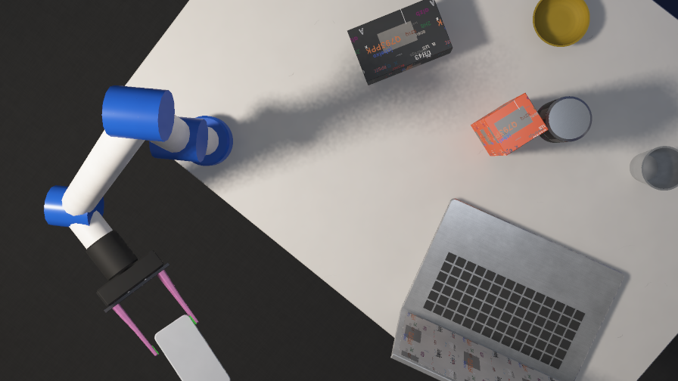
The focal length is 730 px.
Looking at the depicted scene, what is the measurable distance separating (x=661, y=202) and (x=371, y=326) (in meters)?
0.97

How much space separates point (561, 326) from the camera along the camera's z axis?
51.31 inches

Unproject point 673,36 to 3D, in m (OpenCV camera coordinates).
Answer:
(0.582, -0.268, 1.277)

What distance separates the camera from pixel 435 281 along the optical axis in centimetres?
131.8

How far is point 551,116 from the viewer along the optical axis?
3.915 feet

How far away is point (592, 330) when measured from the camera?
1.30 meters

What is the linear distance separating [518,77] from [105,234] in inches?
30.18

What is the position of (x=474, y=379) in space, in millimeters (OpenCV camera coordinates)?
(213, 299, 1159)

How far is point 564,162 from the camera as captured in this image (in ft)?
4.27

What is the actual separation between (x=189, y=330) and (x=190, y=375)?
7.5 centimetres

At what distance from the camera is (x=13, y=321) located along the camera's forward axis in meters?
2.14

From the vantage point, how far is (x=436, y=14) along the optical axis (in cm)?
124.5

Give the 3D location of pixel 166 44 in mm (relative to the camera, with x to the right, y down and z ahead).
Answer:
(-319, -270, 1353)

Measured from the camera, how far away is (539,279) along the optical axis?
1303 millimetres

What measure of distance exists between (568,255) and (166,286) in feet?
2.32

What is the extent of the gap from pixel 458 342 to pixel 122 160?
644mm

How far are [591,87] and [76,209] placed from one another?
903mm

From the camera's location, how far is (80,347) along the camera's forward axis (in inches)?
83.77
